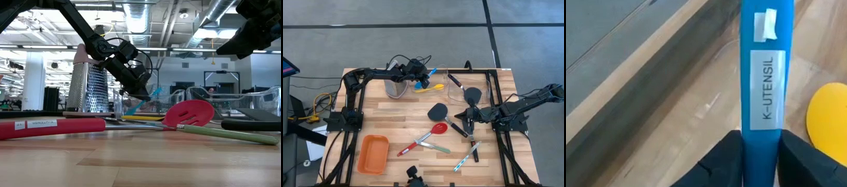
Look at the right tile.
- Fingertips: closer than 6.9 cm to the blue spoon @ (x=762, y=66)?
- Yes.
